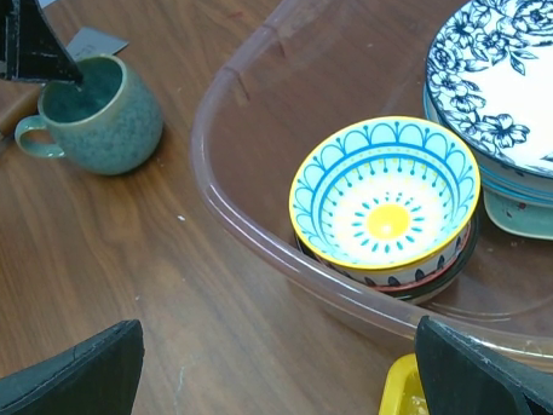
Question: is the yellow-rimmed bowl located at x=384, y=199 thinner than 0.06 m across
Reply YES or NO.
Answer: NO.

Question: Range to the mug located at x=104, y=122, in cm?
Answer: 43.3 cm.

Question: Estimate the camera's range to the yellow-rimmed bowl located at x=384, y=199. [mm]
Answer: 358 mm.

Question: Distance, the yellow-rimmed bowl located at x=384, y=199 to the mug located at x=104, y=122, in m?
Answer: 0.263 m.

